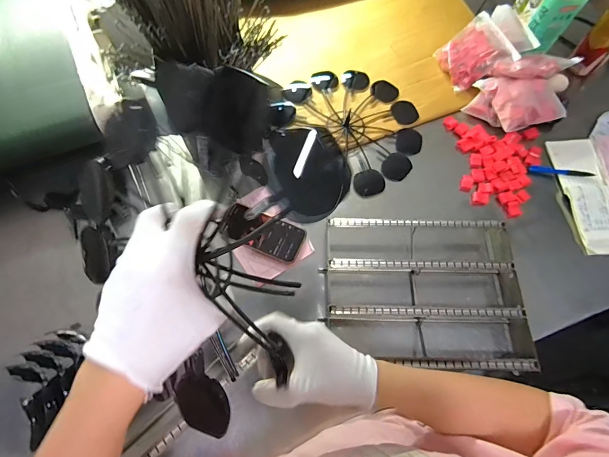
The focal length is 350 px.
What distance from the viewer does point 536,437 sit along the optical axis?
0.357m

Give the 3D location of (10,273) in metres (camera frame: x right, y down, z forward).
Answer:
(-0.532, 0.081, 0.622)

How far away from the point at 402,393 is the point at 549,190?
23.22 inches

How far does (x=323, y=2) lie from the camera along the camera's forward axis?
102.3 centimetres

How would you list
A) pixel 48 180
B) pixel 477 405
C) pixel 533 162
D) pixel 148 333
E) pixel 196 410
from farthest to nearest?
pixel 533 162 → pixel 48 180 → pixel 477 405 → pixel 196 410 → pixel 148 333

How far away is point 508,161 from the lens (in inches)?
27.79

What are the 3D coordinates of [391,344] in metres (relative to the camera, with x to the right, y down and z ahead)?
(0.143, 0.191, 0.580)

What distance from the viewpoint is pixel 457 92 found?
77.8 centimetres

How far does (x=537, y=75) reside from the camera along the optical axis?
2.315 feet

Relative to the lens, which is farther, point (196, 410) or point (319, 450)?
point (319, 450)

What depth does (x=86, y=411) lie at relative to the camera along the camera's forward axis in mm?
243

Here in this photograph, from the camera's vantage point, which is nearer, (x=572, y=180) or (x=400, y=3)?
(x=572, y=180)

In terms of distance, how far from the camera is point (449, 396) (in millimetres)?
375

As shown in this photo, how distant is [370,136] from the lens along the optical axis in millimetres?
732

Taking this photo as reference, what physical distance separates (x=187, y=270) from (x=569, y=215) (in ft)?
2.410

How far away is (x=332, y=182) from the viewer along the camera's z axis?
0.696 m

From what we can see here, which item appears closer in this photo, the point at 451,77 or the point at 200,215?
the point at 200,215

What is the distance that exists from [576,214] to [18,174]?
3.447ft

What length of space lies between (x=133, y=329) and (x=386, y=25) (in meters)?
0.891

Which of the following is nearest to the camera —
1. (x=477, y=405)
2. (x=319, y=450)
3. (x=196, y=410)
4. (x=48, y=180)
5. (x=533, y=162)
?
(x=196, y=410)

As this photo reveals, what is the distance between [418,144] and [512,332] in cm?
39.7

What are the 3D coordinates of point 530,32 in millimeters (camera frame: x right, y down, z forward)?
(478, -415, 743)

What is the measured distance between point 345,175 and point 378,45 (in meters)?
0.382
